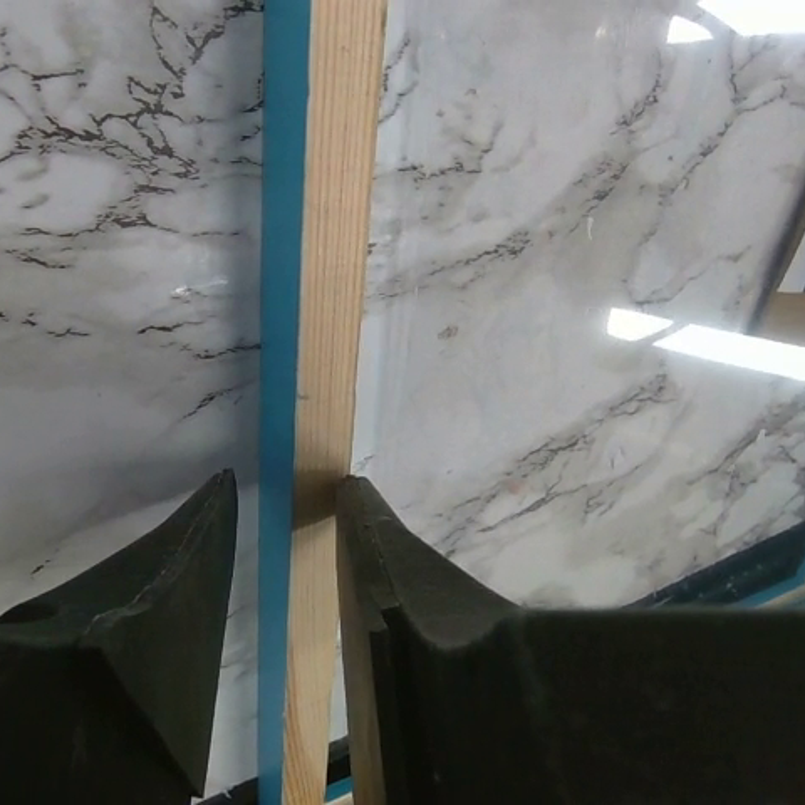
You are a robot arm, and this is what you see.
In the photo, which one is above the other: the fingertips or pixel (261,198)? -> pixel (261,198)
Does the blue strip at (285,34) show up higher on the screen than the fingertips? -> yes
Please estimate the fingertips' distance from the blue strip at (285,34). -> about 9.2 cm
